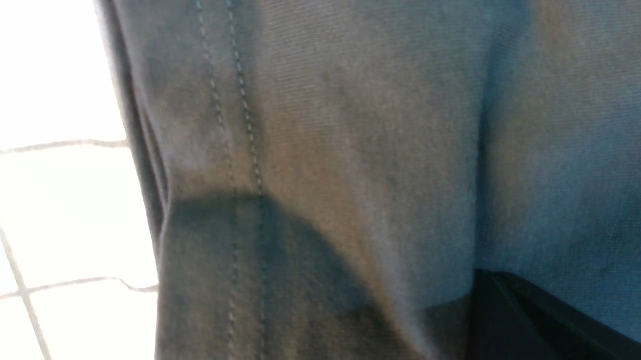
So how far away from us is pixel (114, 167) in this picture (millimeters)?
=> About 112 mm from the camera.
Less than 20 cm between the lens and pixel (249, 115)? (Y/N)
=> Y
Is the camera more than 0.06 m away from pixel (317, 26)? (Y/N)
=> Y
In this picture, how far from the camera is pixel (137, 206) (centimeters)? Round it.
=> About 12 cm from the camera.
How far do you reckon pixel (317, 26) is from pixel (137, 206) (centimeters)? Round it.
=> 6 cm or so.
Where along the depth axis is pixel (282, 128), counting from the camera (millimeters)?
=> 100 mm.
